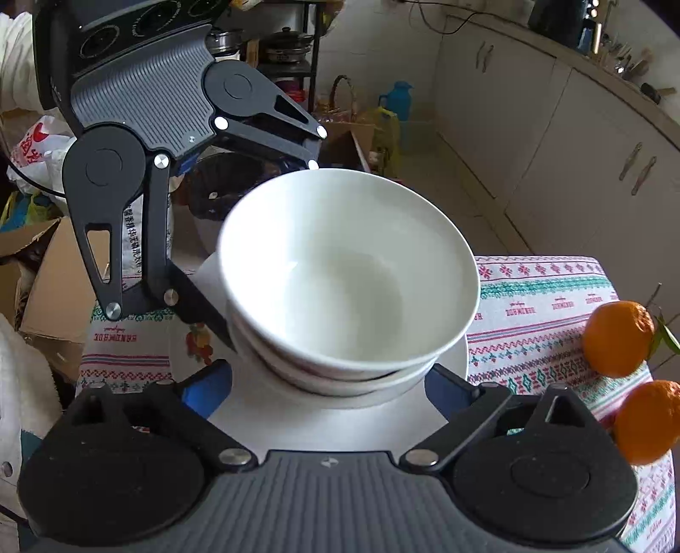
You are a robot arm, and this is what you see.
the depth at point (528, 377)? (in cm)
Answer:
Depth: 22.6 centimeters.
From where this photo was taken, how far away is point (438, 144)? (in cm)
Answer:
Estimated at 149.8 centimeters.
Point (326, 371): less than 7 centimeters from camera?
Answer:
no
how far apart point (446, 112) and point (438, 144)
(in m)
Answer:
It's about 0.187 meters.
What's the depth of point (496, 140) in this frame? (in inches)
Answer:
It's 42.6 inches away.
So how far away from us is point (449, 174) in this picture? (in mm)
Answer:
The camera is 1440 millimeters from point (449, 174).
